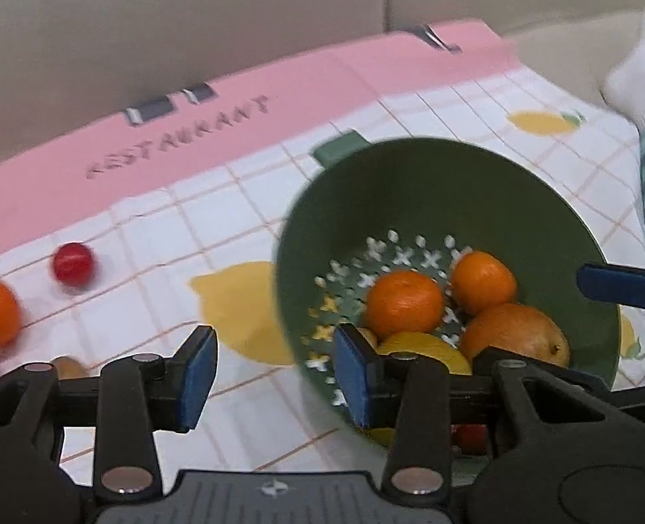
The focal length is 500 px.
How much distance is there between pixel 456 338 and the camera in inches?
12.28

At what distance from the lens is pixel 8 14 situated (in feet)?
1.040

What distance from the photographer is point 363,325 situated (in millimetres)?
308

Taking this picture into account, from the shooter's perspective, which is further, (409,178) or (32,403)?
(409,178)

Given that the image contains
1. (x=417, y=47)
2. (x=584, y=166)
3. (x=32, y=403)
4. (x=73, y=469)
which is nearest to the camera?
(x=32, y=403)

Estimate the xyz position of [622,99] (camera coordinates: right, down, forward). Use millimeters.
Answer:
(355, -177, 476)

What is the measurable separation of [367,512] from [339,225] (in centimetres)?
24.7

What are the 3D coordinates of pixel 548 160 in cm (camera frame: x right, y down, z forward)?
(20.4, -8.6, 40.4)

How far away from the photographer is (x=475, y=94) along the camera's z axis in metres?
0.461

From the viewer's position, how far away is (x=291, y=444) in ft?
0.851

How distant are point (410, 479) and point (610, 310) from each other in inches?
9.29

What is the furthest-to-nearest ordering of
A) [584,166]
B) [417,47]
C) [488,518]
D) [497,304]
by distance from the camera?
[417,47]
[584,166]
[497,304]
[488,518]

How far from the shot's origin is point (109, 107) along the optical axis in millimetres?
408

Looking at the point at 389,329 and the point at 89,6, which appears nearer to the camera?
the point at 389,329

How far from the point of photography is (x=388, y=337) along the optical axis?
27.7 cm

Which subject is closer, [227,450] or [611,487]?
[611,487]

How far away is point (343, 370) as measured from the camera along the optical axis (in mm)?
133

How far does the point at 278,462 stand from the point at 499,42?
495 millimetres

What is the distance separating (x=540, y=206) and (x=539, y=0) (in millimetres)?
488

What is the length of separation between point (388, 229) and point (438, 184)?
0.155 ft

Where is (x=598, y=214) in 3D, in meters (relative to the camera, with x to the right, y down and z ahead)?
(0.229, -0.034, 0.361)

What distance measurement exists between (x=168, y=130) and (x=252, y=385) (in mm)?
237

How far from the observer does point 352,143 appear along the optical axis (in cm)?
27.6
